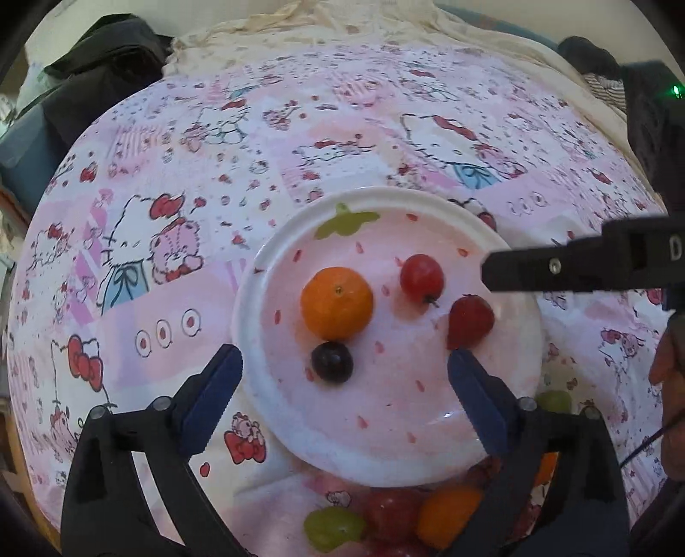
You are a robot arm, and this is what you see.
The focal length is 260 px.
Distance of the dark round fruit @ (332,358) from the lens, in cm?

In this image, the depth of the dark round fruit @ (332,358) is roughly 14.3 centimeters.

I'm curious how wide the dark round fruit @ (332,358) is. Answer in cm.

The dark round fruit @ (332,358) measures 2.3 centimeters across.

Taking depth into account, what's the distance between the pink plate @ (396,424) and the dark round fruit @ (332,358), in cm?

As the crow flies, the pink plate @ (396,424) to the dark round fruit @ (332,358) is 5.5 centimeters.

